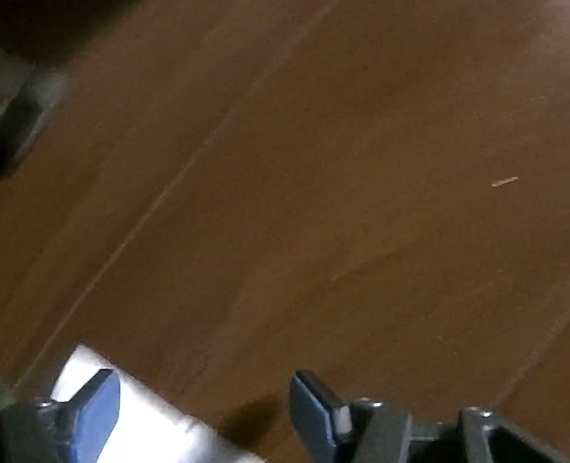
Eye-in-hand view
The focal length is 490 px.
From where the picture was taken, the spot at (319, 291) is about 7.0 inches away.
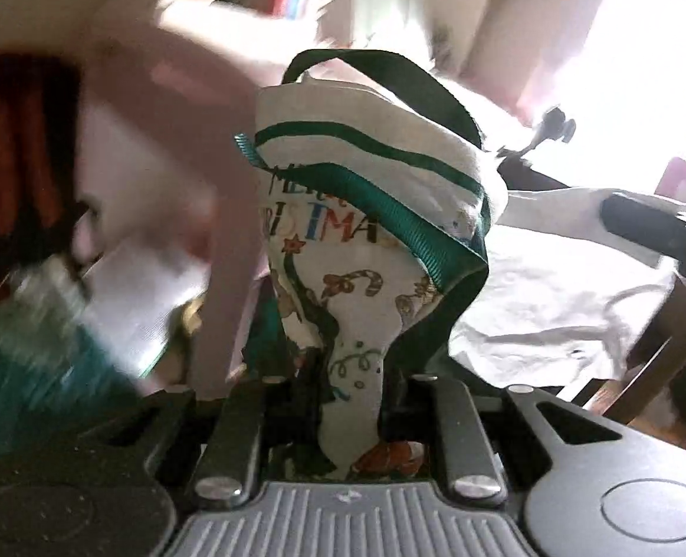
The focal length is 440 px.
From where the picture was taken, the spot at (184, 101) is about 17.4 inches away.
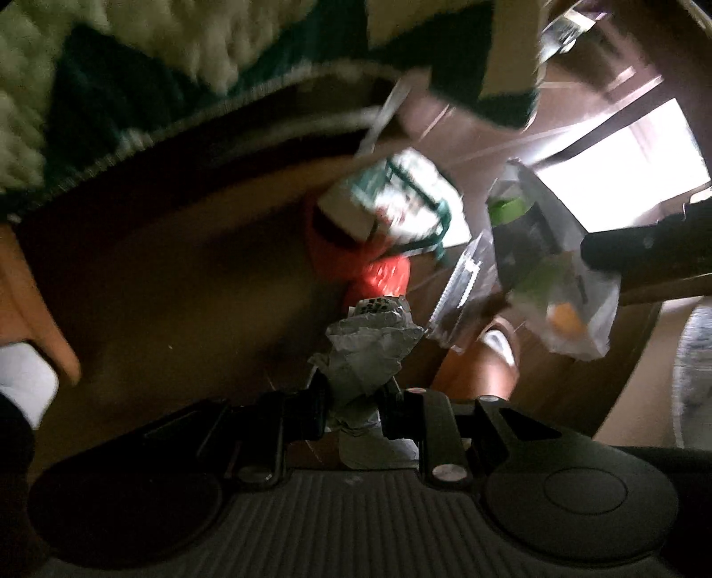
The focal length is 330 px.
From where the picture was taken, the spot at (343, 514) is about 1.9 inches away.
